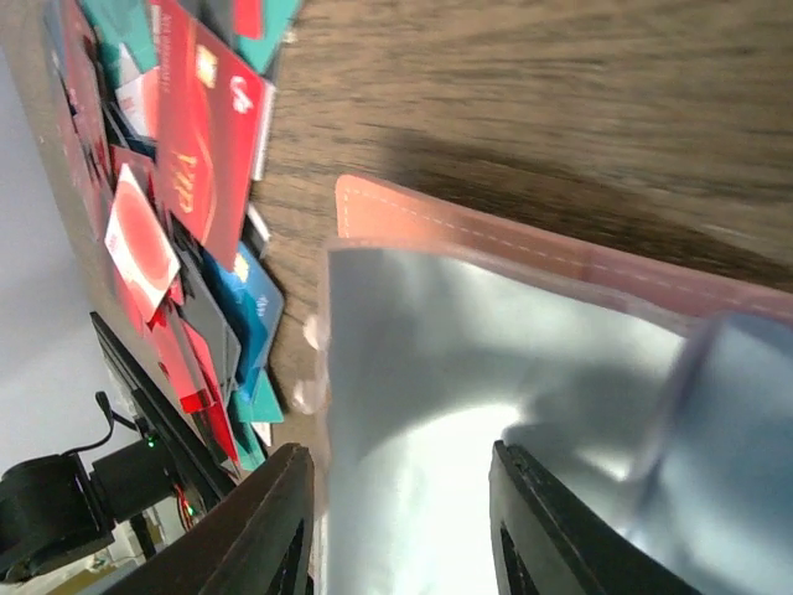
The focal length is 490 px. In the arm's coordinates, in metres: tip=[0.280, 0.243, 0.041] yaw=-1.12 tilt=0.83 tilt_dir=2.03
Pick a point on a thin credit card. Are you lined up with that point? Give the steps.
Thin credit card: pixel (205, 151)
Spot straight below the gripper: (453, 437)
Offset right in the image ≈ -0.127 m
Offset up in the image ≈ 0.046 m
Image right, in the arm's axes = (cos(yaw), sin(yaw)) = (cos(-1.12), sin(-1.12)) = (0.436, -0.900)
Image up, in the arm's axes = (-sin(yaw), cos(yaw)) = (0.900, 0.436)
Move = offset right * image right + offset up * image up = -0.127 * (0.436, -0.900) + 0.046 * (0.900, 0.436) = (-0.014, 0.134) m
Goal = tip + move = (0.280, 0.243) + (-0.014, 0.134) = (0.266, 0.377) m
Length of the move = sqrt((-0.014)^2 + 0.134^2) = 0.135 m
Lined up (within 0.02 m)? 0.135 >= 0.02, so no
